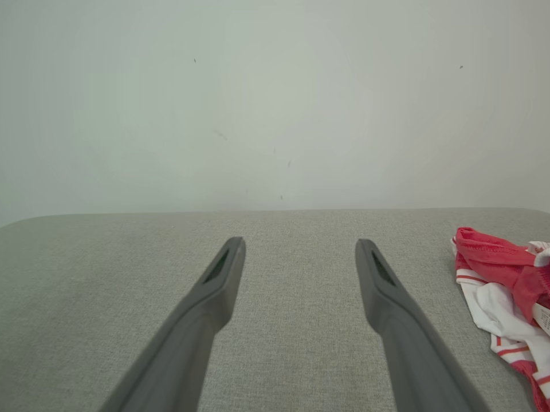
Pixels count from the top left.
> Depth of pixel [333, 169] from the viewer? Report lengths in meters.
0.682
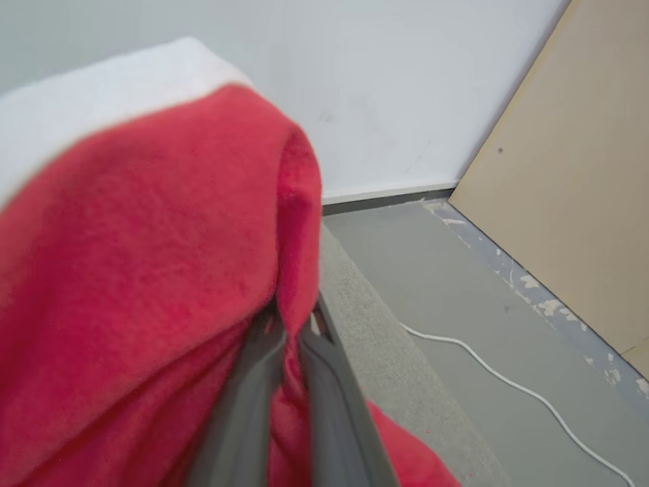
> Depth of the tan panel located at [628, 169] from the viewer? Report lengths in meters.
0.820
